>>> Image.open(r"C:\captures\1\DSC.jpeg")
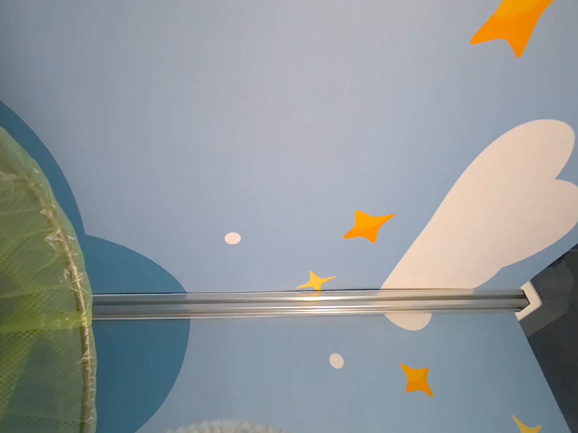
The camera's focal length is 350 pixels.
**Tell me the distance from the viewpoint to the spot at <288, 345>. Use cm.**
56.7

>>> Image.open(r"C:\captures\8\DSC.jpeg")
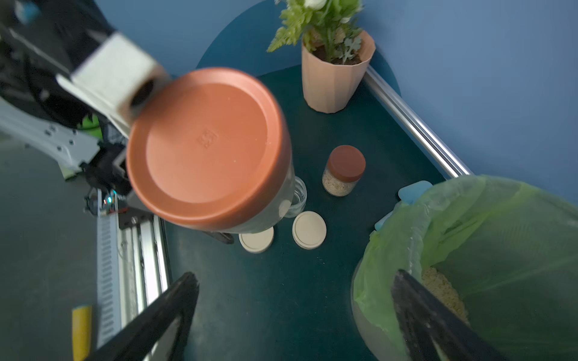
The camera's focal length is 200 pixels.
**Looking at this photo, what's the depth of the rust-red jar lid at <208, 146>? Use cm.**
9.1

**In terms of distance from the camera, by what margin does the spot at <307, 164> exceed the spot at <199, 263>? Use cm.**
13.0

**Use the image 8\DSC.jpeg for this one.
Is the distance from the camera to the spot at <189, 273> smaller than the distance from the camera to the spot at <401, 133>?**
yes

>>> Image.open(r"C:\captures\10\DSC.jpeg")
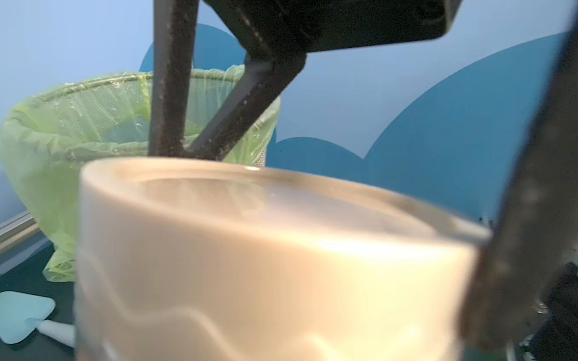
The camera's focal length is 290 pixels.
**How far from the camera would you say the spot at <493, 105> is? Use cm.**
57.4

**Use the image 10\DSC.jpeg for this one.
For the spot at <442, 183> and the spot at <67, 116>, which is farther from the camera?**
spot at <442, 183>

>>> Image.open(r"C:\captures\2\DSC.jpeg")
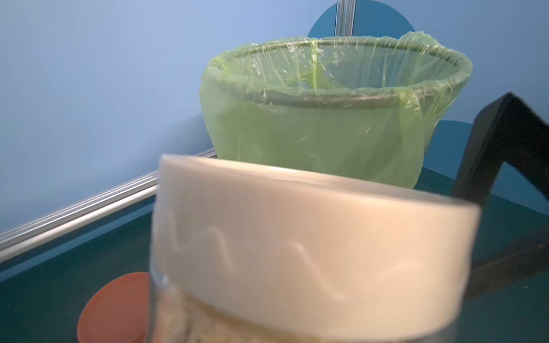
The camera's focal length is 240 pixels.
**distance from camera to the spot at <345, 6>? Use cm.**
61.3

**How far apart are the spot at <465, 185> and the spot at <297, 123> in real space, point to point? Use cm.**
11.2

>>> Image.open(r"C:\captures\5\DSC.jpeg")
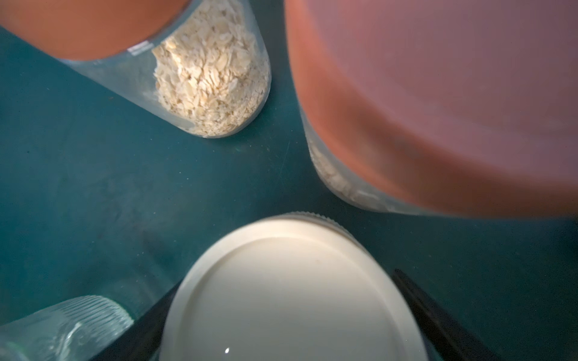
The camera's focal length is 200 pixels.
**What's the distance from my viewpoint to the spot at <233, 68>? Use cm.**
10.3

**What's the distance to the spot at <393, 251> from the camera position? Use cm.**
12.4

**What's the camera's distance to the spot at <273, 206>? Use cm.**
14.0

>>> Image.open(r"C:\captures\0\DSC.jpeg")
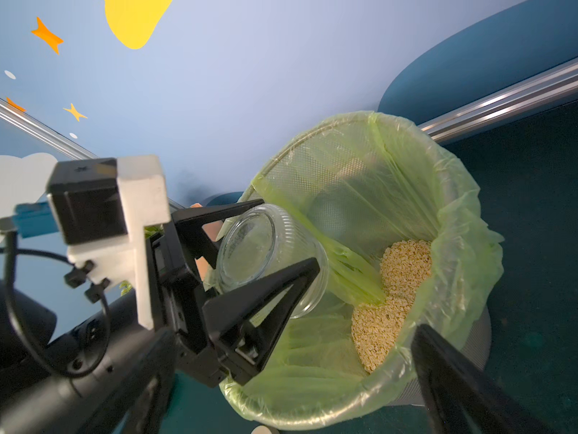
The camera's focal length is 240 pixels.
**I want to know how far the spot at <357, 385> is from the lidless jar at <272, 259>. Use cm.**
9.1

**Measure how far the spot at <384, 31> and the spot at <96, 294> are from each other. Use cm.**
44.2

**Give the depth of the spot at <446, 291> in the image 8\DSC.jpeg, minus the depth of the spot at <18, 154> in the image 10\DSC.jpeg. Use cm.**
22.0

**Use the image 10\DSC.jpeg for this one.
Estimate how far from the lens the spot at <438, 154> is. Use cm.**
63.0

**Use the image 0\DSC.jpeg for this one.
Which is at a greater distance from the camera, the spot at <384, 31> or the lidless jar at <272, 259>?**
spot at <384, 31>

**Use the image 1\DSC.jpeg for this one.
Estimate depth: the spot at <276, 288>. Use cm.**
59.9

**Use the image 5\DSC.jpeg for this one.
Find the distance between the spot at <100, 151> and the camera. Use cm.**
17.0

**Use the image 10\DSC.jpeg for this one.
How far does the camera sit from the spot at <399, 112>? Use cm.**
61.5

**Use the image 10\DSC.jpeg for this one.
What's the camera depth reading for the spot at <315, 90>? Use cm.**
62.9

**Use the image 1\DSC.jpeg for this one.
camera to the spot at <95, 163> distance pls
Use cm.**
37.4

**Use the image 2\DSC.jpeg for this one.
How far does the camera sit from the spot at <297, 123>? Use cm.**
18.2

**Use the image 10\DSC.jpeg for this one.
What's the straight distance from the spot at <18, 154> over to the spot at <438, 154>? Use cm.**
65.9

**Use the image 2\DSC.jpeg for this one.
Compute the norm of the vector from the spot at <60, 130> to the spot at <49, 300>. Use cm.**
23.6

